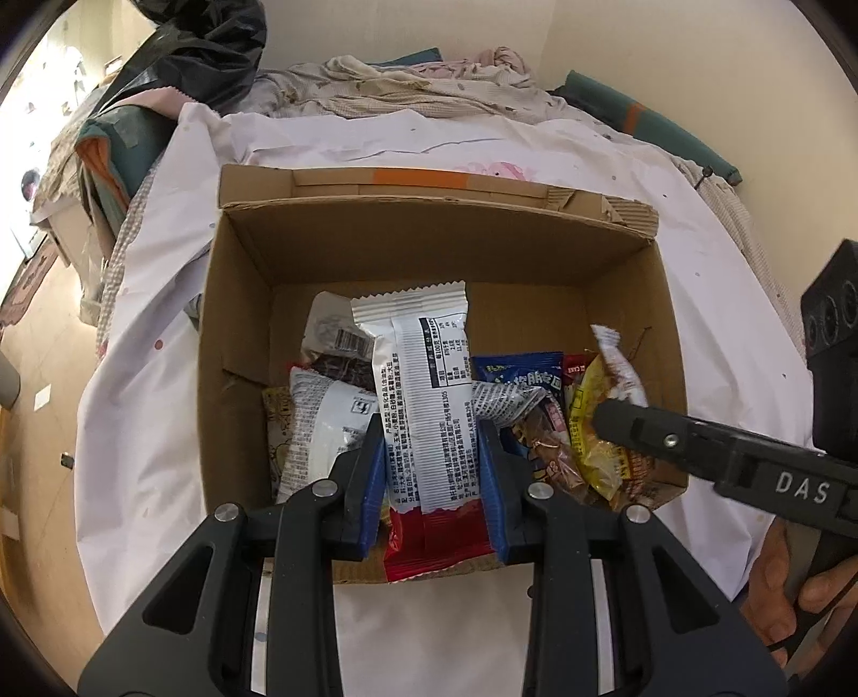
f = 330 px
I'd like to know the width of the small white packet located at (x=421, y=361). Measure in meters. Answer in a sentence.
It measures about 0.031 m.

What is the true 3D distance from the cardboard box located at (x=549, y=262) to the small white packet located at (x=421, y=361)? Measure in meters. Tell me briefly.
Close to 0.169 m.

